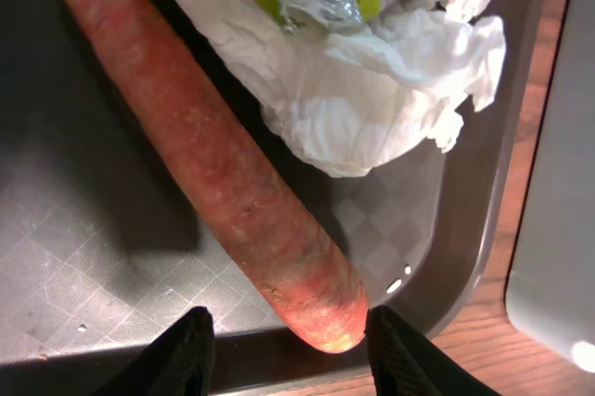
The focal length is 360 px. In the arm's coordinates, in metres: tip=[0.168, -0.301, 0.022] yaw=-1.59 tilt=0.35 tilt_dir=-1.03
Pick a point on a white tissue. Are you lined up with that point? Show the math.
White tissue: at (361, 94)
Going straight down, the gripper lands at: (277, 313)
Error right in the image ≈ 0.018 m
Error up in the image ≈ 0.059 m
Image right, in the arm's axes = (cos(yaw), sin(yaw)) = (cos(-1.59), sin(-1.59)) = (-0.019, -1.000)
Image up, in the arm's axes = (-sin(yaw), cos(yaw)) = (1.000, -0.019)
Move = error right * image right + error up * image up = 0.018 * (-0.019, -1.000) + 0.059 * (1.000, -0.019) = (0.059, -0.019) m
New position = tip + move = (0.168, -0.301) + (0.059, -0.019) = (0.227, -0.320) m
Distance to move = sqrt(0.059^2 + (-0.019)^2) = 0.062 m
Lined up (within 0.02 m)? 0.062 >= 0.02, so no
